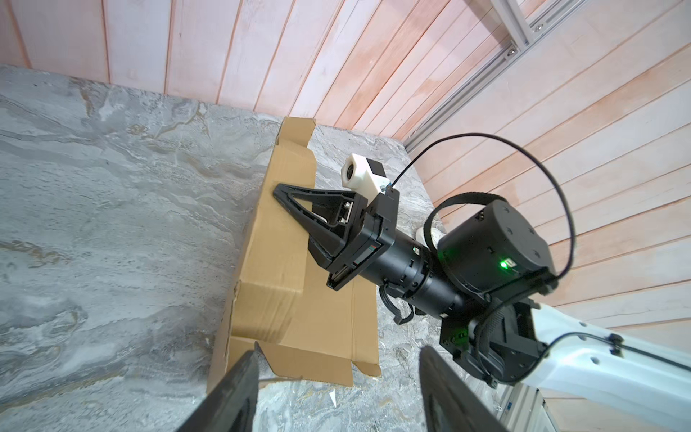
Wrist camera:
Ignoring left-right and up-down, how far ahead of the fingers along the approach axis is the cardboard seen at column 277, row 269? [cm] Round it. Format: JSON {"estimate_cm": 9}
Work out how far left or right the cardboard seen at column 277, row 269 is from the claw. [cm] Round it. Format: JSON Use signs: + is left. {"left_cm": 5}
